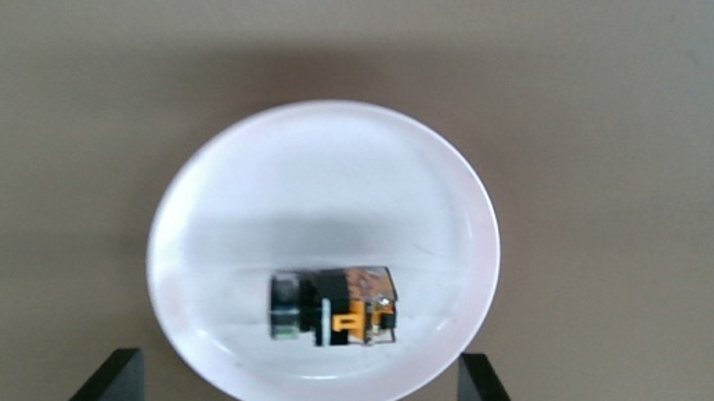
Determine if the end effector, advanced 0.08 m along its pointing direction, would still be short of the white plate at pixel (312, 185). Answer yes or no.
Yes.
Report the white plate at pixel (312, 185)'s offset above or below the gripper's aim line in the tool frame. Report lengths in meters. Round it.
0.04 m up.
